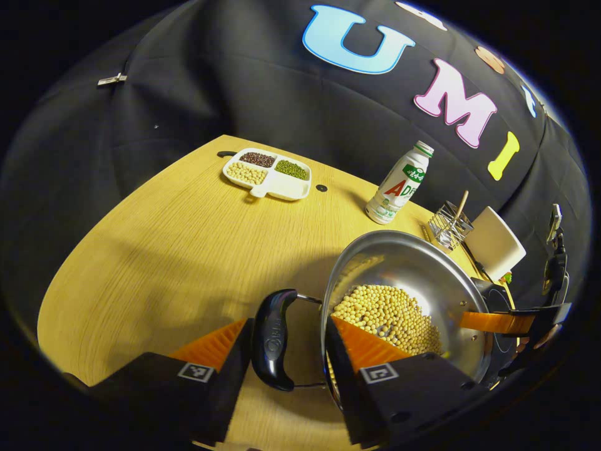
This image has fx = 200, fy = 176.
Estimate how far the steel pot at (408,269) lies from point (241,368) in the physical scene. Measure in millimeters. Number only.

251

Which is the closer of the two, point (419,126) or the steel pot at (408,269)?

steel pot at (408,269)

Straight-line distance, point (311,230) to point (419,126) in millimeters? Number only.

554

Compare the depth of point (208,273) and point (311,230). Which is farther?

point (311,230)

